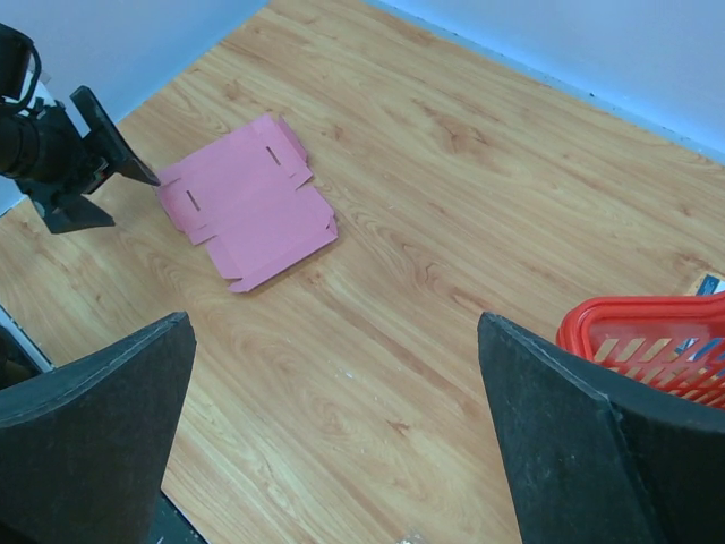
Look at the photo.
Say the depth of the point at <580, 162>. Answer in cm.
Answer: About 63.1 centimetres.
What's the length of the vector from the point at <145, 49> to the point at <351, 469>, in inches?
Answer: About 27.0 inches.
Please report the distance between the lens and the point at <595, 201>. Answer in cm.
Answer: About 60.4 centimetres.
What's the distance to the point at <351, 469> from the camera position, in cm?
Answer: About 48.1 centimetres.
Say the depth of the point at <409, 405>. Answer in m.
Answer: About 0.507 metres.
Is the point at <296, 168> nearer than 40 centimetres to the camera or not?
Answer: Nope.
